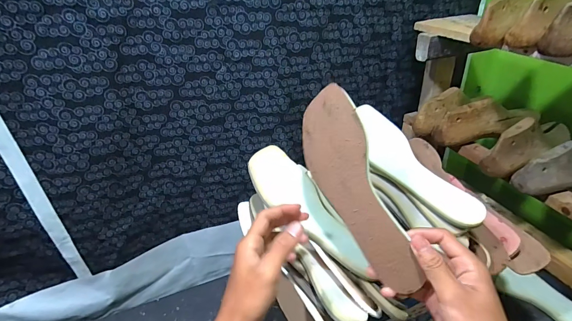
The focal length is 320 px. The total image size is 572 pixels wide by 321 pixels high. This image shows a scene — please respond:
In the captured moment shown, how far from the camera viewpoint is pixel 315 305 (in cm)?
39.1

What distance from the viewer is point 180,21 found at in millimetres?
580

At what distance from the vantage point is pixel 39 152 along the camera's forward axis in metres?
0.571

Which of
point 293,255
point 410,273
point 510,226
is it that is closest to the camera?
point 410,273

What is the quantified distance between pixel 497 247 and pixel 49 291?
88.0 centimetres

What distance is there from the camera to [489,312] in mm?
268

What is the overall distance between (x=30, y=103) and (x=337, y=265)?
0.565 m

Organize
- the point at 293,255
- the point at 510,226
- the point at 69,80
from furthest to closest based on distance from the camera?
1. the point at 69,80
2. the point at 510,226
3. the point at 293,255

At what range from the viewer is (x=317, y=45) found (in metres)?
0.692

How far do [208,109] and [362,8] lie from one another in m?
0.401

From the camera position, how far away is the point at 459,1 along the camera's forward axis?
759 mm

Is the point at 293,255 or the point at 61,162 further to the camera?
the point at 61,162

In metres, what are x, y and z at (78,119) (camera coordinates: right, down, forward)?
(-0.377, -0.074, 0.574)

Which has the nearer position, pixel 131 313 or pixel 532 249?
pixel 532 249

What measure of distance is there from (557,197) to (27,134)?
898mm

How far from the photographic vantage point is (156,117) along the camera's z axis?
25.68 inches

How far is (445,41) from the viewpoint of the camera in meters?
0.662

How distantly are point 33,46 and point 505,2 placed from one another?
0.765 m

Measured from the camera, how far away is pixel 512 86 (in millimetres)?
885

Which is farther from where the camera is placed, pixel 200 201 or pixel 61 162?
pixel 200 201

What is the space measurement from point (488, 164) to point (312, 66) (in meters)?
0.398

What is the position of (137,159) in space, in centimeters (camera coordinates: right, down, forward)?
(-31.6, -0.1, 67.3)

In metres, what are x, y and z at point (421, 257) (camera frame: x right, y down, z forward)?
(0.130, 0.094, 0.305)
